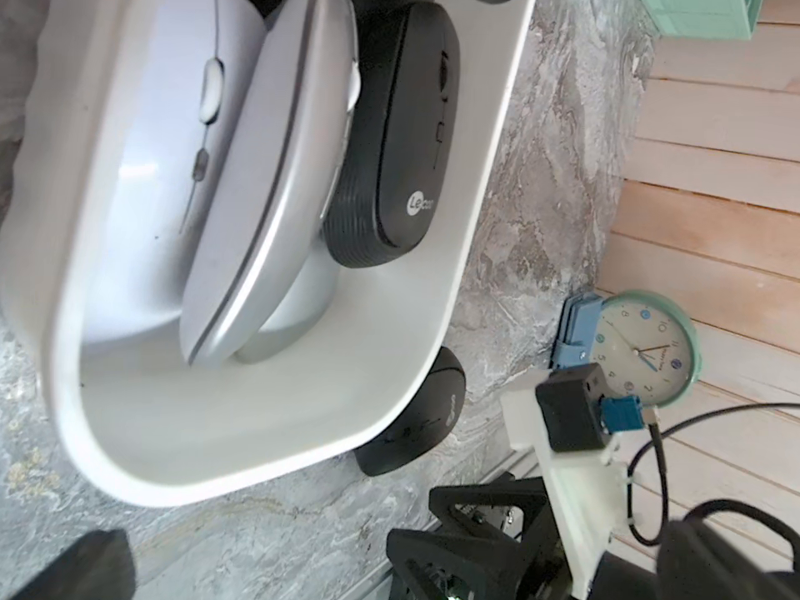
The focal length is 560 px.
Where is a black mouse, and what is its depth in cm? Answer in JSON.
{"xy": [427, 418], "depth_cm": 32.9}
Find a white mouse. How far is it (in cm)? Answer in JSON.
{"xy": [211, 26], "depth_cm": 13.9}
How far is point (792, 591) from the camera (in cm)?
22.5
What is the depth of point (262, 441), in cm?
17.5
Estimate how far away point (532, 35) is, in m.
0.376
